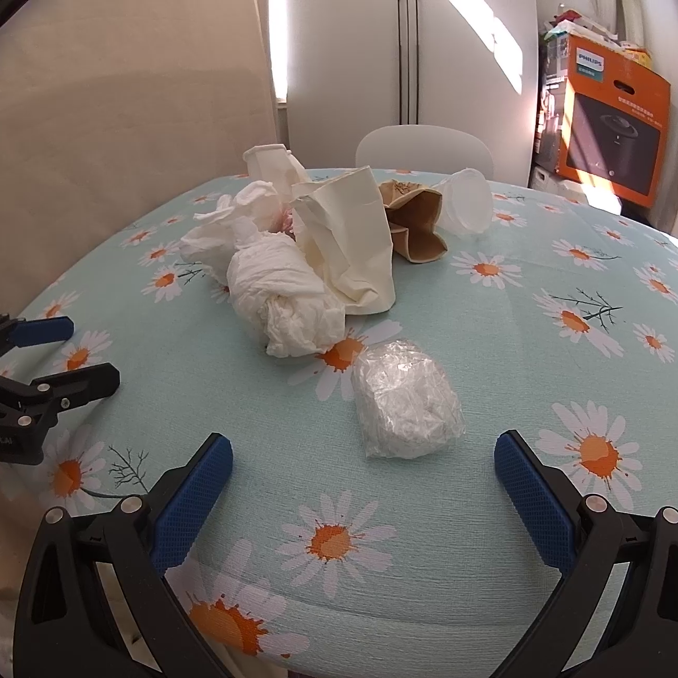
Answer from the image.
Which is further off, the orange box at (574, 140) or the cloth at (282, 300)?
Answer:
orange box
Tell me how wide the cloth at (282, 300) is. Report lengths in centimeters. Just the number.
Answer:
3.9
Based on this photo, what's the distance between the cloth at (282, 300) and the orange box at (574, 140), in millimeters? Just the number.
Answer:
1090
